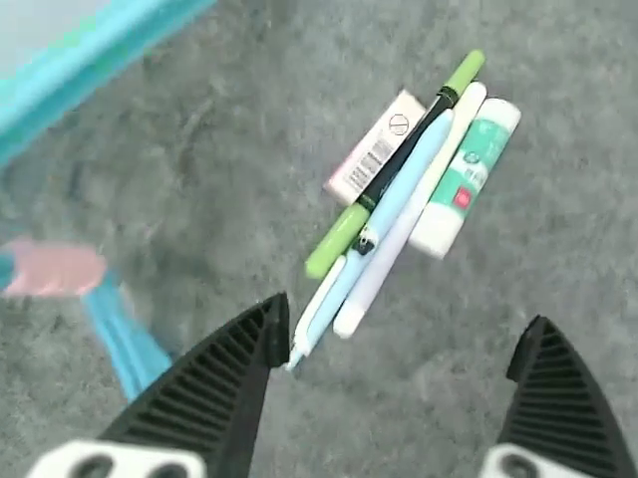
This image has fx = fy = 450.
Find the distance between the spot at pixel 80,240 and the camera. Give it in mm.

around 210 millimetres

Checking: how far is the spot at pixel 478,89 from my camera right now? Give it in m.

around 0.237 metres

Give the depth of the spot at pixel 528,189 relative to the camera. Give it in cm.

around 24.0 centimetres

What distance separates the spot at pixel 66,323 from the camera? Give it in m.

around 0.208 metres

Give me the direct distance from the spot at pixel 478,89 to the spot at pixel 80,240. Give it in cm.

around 21.2 centimetres

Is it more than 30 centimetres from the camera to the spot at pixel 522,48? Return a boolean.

false

